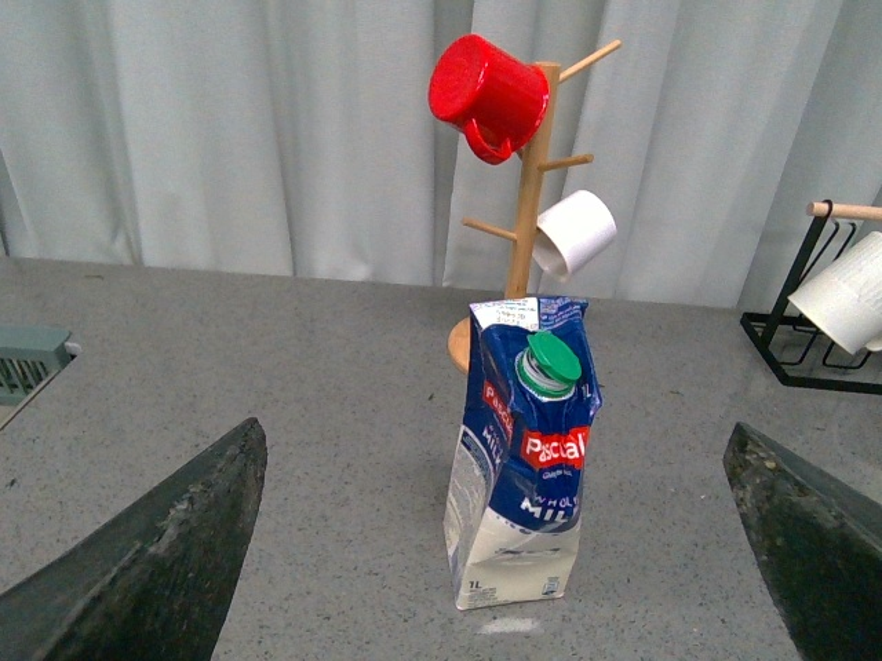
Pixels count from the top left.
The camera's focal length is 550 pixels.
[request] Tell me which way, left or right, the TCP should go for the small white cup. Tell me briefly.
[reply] Right, that's it.
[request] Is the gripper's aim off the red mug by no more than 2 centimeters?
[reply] No
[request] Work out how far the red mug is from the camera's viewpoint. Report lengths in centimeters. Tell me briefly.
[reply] Looks like 39.7 centimeters.
